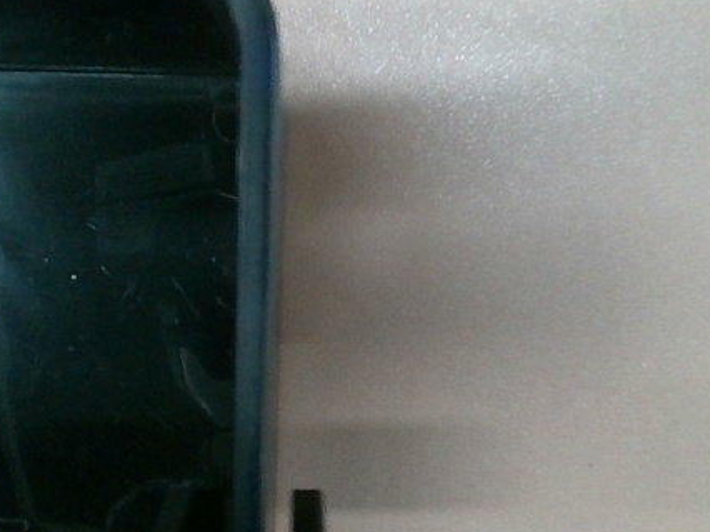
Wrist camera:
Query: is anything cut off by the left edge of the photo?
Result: yes, something is
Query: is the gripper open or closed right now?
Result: can't tell from this photo, since not enough of the gripper is showing.
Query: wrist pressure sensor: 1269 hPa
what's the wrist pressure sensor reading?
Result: it's reading 1269 hPa.
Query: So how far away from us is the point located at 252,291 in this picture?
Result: Roughly 9.8 cm
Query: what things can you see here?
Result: a dark shiny thing with a bluish rim, a pale surface, a small black piece
